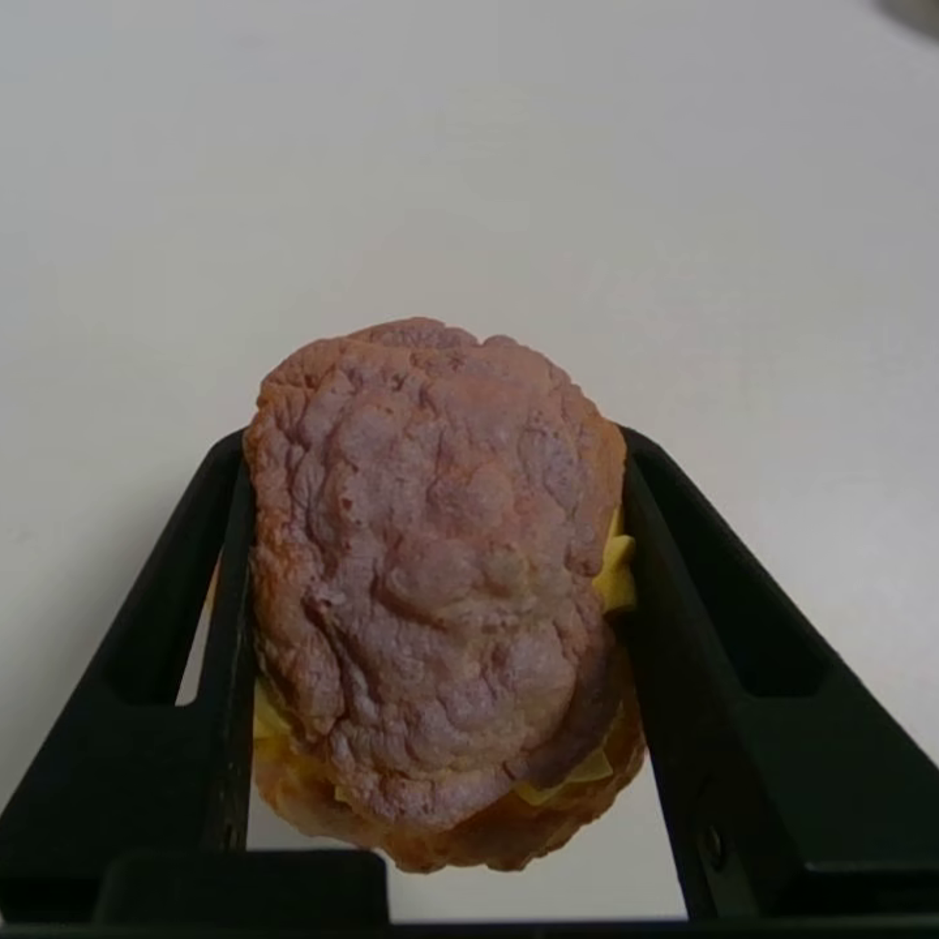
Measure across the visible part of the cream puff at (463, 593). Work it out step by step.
True size ≈ 4.4 cm
Edge pixels: (254, 600), (632, 589)
Size in the image = √((632 - 254)² + (600 - 589)²) = 378 px
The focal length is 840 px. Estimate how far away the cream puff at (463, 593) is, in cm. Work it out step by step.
Distance = focal length × true size / size in the image = 840 × 4.4 / 378 = 9.8 cm
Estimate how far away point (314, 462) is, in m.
0.099
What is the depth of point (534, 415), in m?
0.099
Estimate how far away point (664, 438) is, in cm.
19.9
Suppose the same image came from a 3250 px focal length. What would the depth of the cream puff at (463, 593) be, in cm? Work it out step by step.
Distance = focal length × true size / size in the image = 3250 × 4.4 / 378 = 37.8 cm
